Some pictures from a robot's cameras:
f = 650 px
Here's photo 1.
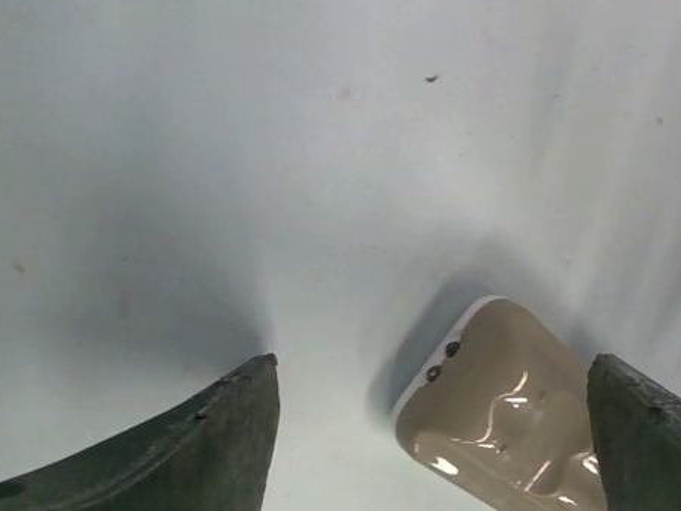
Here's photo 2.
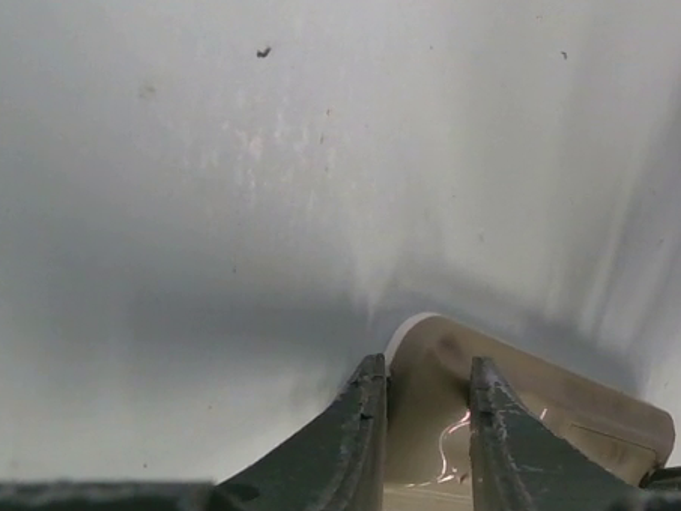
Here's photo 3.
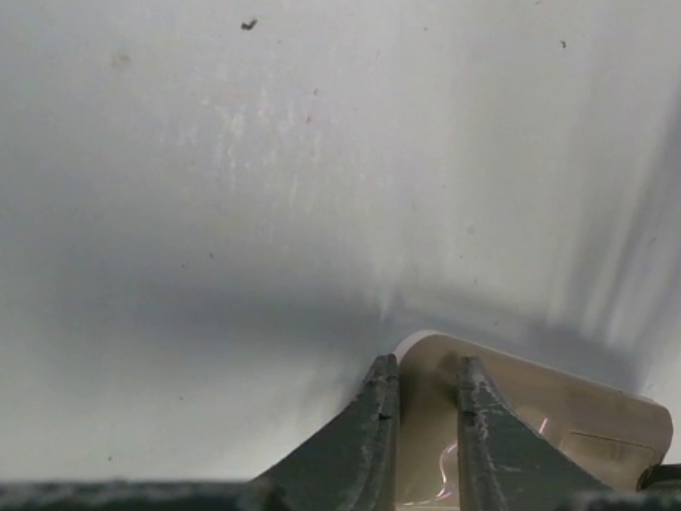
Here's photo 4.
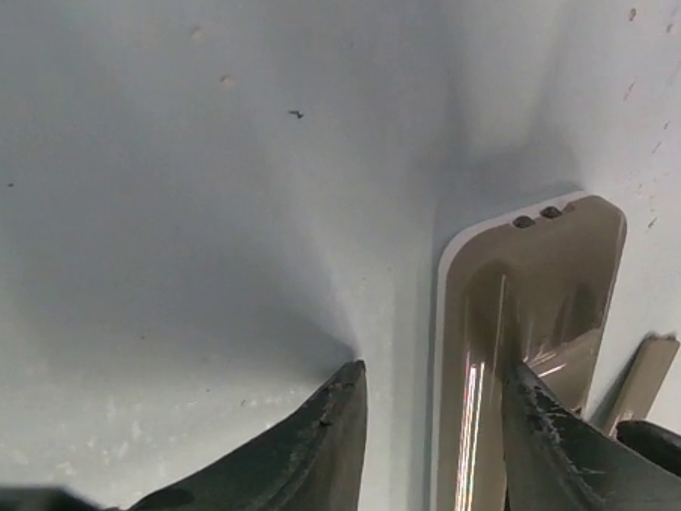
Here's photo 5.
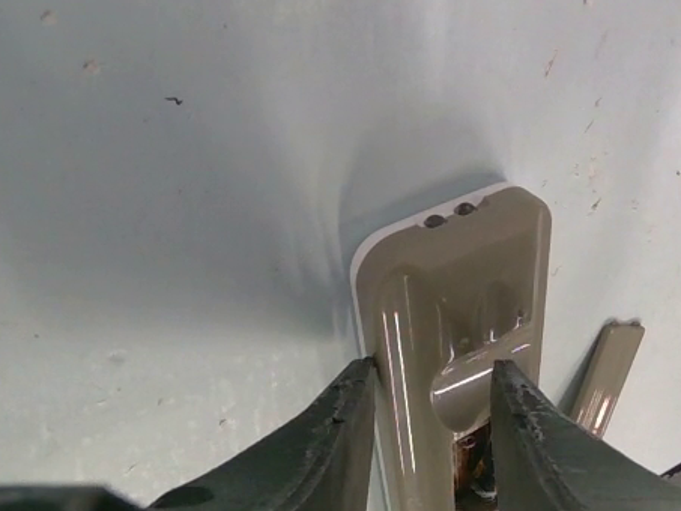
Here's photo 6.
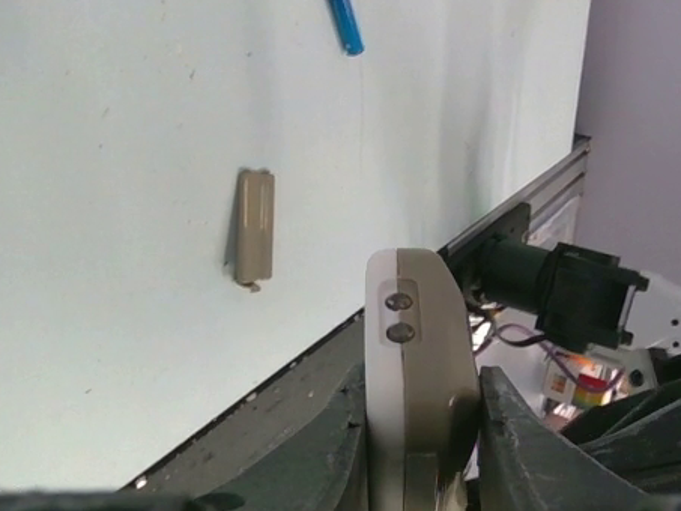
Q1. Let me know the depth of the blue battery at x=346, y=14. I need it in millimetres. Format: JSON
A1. {"answer_mm": 356}

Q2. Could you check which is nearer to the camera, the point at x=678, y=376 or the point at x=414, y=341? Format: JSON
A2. {"answer": "point at x=414, y=341"}

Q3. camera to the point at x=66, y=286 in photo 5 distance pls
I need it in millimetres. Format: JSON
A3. {"answer_mm": 118}

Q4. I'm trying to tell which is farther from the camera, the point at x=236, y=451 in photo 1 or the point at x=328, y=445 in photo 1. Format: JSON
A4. {"answer": "point at x=328, y=445 in photo 1"}

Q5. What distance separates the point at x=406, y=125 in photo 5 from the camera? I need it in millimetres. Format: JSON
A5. {"answer_mm": 134}

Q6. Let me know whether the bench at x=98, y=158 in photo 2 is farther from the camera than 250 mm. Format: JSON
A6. {"answer": false}

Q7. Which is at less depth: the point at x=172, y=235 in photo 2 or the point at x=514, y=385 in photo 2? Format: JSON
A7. {"answer": "point at x=172, y=235 in photo 2"}

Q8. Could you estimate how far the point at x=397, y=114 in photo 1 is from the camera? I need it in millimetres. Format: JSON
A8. {"answer_mm": 152}

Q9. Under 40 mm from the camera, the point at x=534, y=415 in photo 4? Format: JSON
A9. {"answer": false}

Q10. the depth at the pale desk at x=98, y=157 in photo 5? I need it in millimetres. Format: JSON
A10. {"answer_mm": 110}

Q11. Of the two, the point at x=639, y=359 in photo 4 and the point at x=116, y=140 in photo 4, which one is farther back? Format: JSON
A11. {"answer": "point at x=639, y=359 in photo 4"}

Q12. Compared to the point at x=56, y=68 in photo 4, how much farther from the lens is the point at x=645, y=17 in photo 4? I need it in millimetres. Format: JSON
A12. {"answer_mm": 42}

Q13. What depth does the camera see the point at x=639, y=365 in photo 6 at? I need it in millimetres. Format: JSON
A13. {"answer_mm": 223}

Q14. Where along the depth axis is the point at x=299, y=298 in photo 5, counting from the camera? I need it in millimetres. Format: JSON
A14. {"answer_mm": 143}

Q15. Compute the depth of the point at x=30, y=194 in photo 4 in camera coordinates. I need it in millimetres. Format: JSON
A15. {"answer_mm": 99}

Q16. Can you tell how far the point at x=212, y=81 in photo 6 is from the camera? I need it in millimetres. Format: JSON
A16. {"answer_mm": 306}

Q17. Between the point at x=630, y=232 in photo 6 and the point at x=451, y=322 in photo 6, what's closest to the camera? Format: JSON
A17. {"answer": "point at x=451, y=322 in photo 6"}

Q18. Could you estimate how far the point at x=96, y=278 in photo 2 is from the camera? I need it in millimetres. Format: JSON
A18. {"answer_mm": 119}

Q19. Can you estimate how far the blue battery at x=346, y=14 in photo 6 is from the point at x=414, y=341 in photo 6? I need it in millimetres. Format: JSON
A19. {"answer_mm": 281}

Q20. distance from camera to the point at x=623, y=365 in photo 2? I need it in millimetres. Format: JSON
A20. {"answer_mm": 213}

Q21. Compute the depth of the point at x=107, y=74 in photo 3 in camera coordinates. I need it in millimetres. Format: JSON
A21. {"answer_mm": 108}

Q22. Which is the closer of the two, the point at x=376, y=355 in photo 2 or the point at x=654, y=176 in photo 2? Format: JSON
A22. {"answer": "point at x=376, y=355 in photo 2"}

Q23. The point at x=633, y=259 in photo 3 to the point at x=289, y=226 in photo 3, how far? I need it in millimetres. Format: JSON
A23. {"answer_mm": 125}

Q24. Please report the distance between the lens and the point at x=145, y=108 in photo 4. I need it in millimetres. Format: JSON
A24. {"answer_mm": 100}

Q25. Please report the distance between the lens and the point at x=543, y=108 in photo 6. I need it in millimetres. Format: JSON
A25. {"answer_mm": 657}

